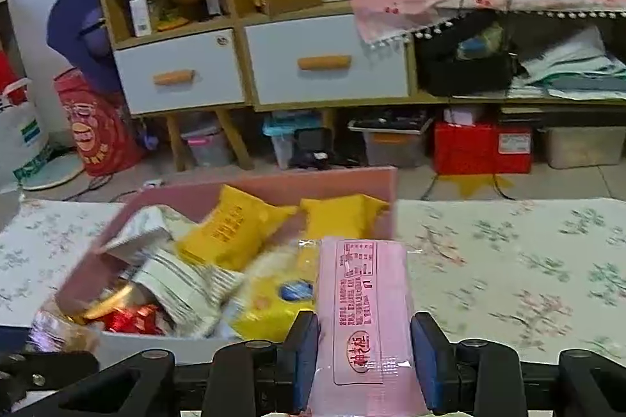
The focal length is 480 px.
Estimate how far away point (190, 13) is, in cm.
112.9
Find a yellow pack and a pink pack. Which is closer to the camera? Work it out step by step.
Yellow pack: at (238, 226), depth ~ 35.4 cm
Pink pack: at (366, 379), depth ~ 12.5 cm
Compare the depths: 12.5 < 35.4
Answer: pink pack
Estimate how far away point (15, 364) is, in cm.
14.5
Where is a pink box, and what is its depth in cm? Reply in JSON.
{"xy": [196, 197], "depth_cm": 42.4}
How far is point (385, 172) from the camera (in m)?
0.398
